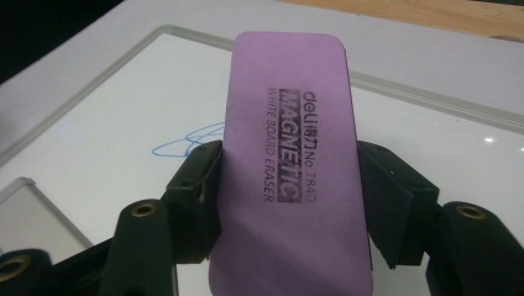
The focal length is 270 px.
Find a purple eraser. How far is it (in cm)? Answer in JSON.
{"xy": [292, 248], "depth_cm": 7.9}
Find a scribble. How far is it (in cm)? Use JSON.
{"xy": [179, 147], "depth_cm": 24.5}
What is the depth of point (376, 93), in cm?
23.6
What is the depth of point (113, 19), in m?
0.442
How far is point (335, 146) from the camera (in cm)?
9.0
